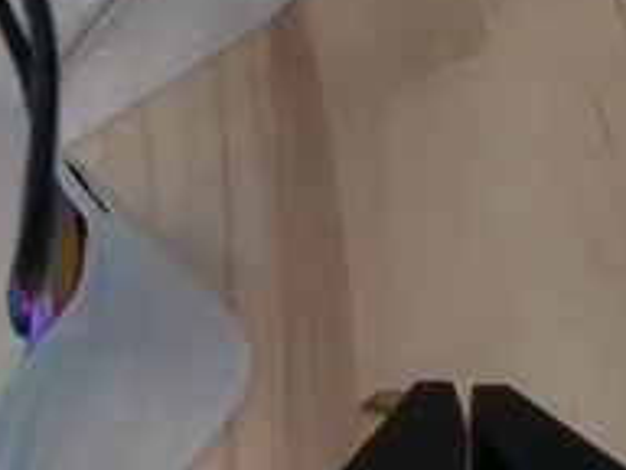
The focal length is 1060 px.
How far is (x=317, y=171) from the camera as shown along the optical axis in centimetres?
39.2

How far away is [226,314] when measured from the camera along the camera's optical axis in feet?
1.262

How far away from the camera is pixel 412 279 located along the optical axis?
344 millimetres

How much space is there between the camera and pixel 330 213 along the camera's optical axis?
37.9 centimetres

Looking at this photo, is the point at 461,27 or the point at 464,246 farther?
the point at 461,27

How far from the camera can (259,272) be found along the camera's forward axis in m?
0.387

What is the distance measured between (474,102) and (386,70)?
0.151 ft

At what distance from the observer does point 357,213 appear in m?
0.371

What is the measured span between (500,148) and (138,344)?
15.6cm

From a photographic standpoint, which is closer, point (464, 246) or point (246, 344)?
point (464, 246)

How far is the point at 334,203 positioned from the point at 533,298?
0.093 m

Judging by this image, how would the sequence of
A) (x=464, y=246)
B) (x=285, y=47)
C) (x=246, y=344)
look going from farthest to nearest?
(x=285, y=47), (x=246, y=344), (x=464, y=246)

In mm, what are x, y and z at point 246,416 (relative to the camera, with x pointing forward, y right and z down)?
(359, -22, 61)

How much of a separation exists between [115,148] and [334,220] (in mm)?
138

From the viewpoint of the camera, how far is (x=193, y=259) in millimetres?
410

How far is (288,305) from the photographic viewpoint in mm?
370

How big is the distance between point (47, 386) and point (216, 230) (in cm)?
9.2

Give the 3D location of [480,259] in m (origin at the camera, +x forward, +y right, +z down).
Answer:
(0.332, 0.053, 0.008)

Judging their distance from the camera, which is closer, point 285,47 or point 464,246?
point 464,246

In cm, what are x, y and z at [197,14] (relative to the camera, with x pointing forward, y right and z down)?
(48.1, -5.1, -9.8)

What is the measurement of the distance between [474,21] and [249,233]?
0.372ft

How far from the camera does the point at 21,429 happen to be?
0.420 metres

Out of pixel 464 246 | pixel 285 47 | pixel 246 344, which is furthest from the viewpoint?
pixel 285 47
